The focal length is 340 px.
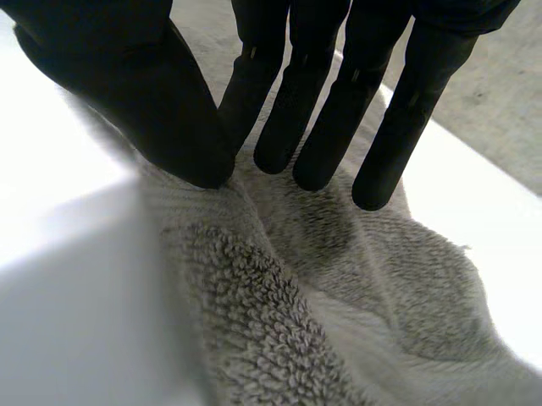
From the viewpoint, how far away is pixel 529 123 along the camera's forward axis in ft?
1.889

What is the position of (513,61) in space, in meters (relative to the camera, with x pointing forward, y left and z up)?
(0.563, -0.419, 0.237)

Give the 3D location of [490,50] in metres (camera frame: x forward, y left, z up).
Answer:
(0.575, -0.388, 0.262)

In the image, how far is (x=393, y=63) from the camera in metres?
0.663

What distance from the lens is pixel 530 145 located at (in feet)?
1.915

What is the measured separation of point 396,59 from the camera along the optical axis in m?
0.658

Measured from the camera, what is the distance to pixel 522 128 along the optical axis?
22.95 inches

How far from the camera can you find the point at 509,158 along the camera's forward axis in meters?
0.605

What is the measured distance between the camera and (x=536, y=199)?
0.567 metres

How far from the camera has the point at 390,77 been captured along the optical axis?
673 mm

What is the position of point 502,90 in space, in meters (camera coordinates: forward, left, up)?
(0.582, -0.414, 0.193)

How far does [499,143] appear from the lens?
1.992 feet
